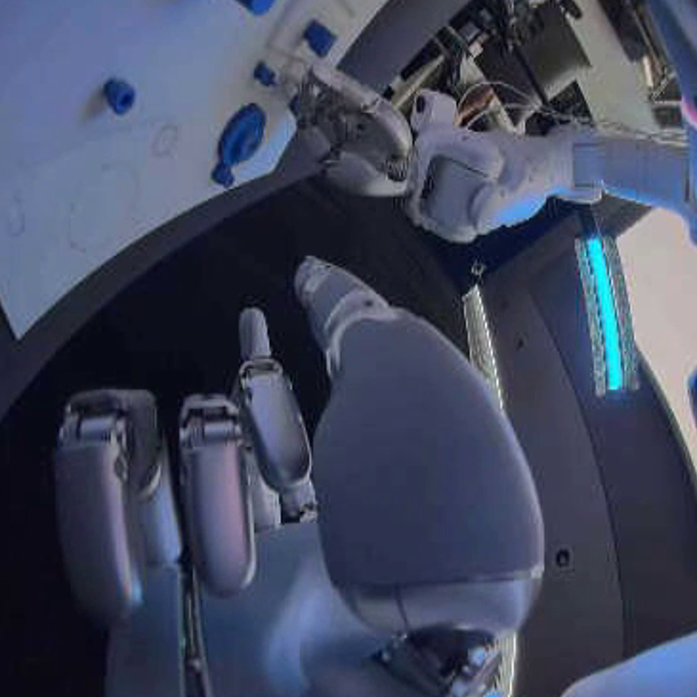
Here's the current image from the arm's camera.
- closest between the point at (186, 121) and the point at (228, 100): The point at (186, 121).
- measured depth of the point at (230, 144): 209mm.
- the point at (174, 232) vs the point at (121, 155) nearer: The point at (121, 155).
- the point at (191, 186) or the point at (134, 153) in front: The point at (134, 153).
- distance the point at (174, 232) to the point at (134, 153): 153mm.
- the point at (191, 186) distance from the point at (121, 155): 114mm.
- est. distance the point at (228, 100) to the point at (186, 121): 46mm.
